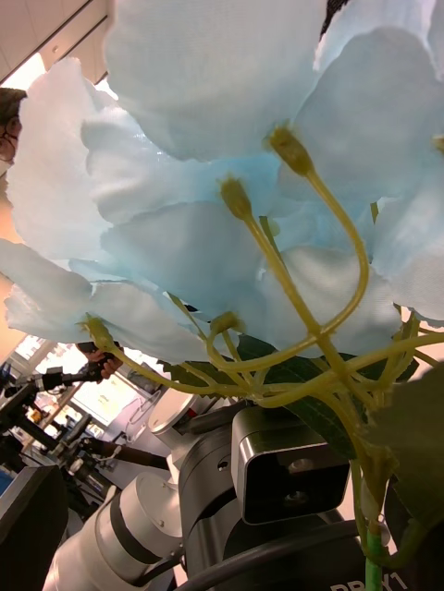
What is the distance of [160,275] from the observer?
3.29 inches

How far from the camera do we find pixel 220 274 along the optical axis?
8.4cm

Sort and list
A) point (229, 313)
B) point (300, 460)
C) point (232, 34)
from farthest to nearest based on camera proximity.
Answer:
point (300, 460)
point (229, 313)
point (232, 34)

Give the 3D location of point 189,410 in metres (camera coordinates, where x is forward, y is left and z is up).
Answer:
(0.305, 0.024, -0.096)

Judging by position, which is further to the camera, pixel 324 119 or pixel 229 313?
pixel 229 313

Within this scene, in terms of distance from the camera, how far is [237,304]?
88 millimetres

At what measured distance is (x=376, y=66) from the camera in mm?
62

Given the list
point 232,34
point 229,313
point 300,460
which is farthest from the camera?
point 300,460

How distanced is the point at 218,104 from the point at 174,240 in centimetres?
2.8

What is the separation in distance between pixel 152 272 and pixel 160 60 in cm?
4.2

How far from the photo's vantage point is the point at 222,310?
89 mm

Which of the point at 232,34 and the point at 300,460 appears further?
the point at 300,460

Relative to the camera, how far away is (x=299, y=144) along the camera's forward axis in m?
0.067

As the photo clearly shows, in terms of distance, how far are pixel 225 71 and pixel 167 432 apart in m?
0.290

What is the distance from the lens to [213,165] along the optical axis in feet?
0.240

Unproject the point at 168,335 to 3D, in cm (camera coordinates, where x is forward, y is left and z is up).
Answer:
(8.4, 1.1, -0.9)

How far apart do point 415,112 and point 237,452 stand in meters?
0.127

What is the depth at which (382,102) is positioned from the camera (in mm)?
65

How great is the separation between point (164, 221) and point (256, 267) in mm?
23

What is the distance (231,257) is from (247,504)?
10.5 cm

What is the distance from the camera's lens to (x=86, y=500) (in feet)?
3.350

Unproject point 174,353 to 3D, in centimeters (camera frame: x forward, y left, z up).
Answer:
(8.6, 1.0, -1.3)
